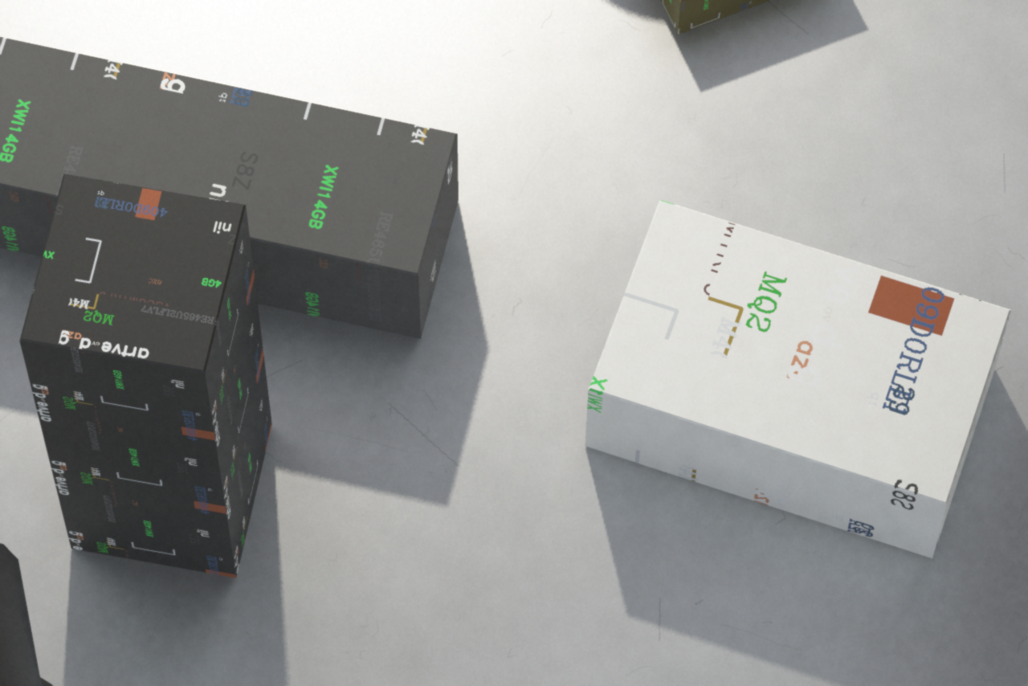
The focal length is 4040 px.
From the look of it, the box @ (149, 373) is 1.5 m from the camera.
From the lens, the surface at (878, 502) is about 1.7 m away.
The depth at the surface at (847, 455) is 1.7 m.
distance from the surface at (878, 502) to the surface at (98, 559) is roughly 0.3 m
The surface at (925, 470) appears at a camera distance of 1.7 m.
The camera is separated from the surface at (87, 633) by 1.7 m.
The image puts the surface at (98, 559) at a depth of 1.7 m.
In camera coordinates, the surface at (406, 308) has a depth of 1.7 m.
